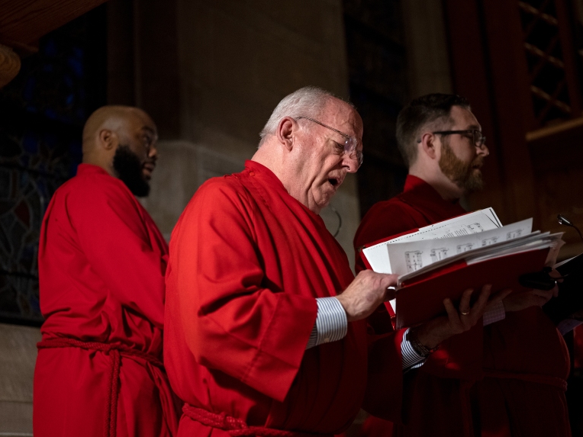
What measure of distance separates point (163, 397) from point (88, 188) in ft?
3.00

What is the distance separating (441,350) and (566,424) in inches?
25.7

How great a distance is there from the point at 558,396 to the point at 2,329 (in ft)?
8.67

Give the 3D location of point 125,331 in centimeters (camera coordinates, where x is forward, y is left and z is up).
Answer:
(293, 61, -42)

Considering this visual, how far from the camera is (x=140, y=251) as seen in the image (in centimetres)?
295

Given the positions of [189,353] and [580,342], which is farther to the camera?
[580,342]

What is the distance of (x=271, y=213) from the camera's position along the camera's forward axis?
232 cm

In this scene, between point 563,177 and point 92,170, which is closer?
point 92,170

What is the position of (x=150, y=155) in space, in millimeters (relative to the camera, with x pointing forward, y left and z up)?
(3829, 679, 302)

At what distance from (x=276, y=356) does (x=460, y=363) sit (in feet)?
3.40

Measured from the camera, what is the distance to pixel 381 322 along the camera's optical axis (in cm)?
294

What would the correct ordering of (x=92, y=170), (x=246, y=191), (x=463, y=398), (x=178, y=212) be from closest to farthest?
(x=246, y=191) → (x=463, y=398) → (x=92, y=170) → (x=178, y=212)

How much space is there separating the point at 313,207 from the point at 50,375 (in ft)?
3.89

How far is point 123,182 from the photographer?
3431mm

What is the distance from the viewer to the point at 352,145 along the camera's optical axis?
8.45 feet

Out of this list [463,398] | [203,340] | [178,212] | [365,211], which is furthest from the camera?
[365,211]

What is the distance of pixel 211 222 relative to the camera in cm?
211

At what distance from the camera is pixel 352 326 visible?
88.5 inches

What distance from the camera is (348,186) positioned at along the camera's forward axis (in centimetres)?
581

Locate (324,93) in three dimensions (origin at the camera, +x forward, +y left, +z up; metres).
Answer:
(2.66, -0.11, 0.42)

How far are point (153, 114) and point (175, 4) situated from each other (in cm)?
74

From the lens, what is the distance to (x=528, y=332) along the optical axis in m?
3.01

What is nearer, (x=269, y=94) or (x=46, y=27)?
(x=46, y=27)
